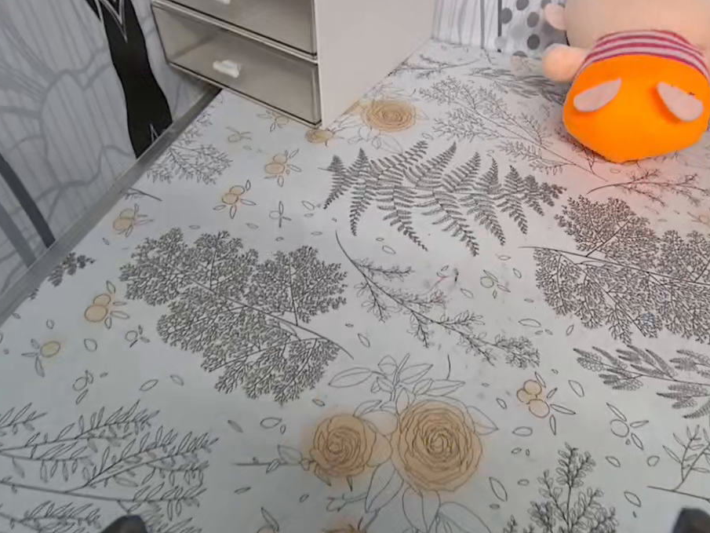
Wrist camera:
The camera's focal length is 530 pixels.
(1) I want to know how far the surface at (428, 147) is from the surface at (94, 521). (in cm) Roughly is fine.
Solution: 28
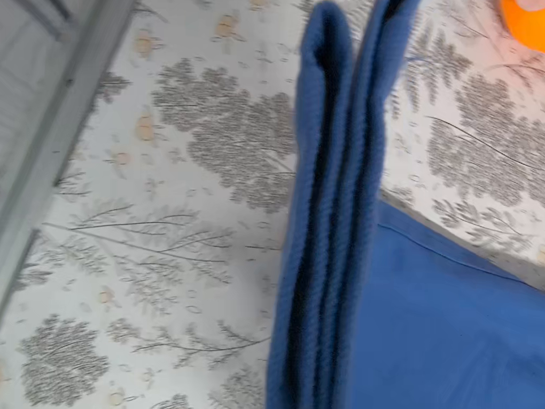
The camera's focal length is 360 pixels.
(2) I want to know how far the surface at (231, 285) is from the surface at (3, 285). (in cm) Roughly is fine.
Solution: 17
